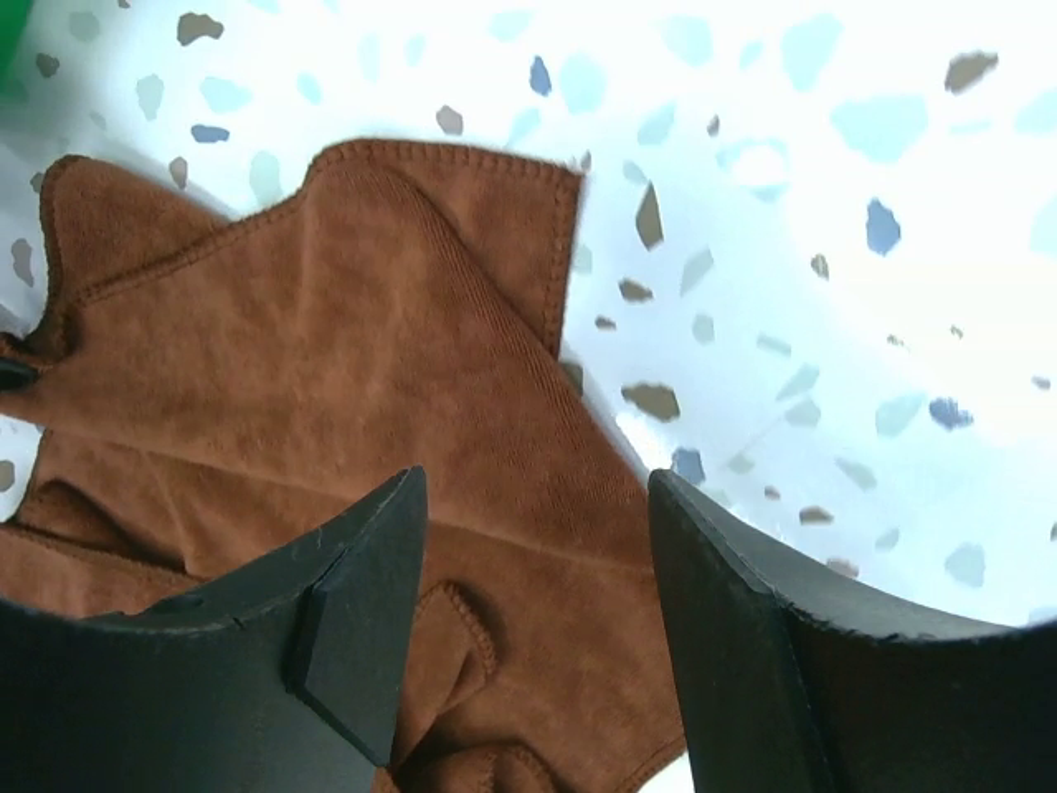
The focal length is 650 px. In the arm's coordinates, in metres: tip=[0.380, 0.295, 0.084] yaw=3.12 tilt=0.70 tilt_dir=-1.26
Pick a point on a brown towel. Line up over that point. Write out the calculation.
Brown towel: at (243, 372)
Where the gripper would land: (592, 416)
Offset right in the image ≈ -0.133 m
Offset up in the image ≈ 0.009 m
Image right, in the arm's axes = (cos(yaw), sin(yaw)) = (cos(3.12), sin(3.12)) = (-1.000, 0.022)
Image up, in the arm's axes = (-sin(yaw), cos(yaw)) = (-0.022, -1.000)
Move = offset right * image right + offset up * image up = -0.133 * (-1.000, 0.022) + 0.009 * (-0.022, -1.000) = (0.133, -0.012) m
Goal = tip + move = (0.380, 0.295) + (0.133, -0.012) = (0.513, 0.283) m
Length of the move = sqrt(0.133^2 + (-0.012)^2) = 0.134 m
Already lined up (within 0.02 m)? 0.134 >= 0.02, so no
